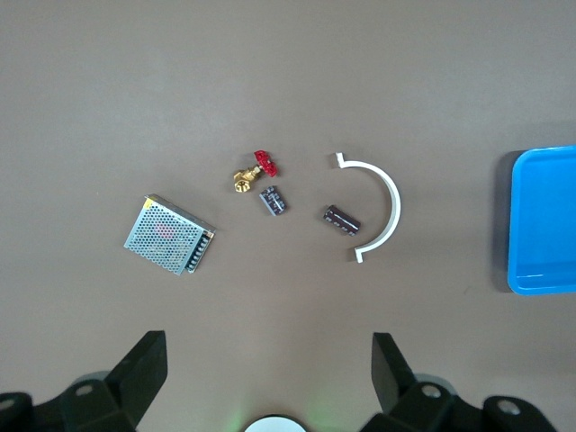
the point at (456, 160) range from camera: 614 mm.
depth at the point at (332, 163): 614 mm.
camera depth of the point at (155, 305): 664 mm.
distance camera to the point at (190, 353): 684 mm.
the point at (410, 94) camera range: 592 mm.
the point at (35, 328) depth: 671 mm.
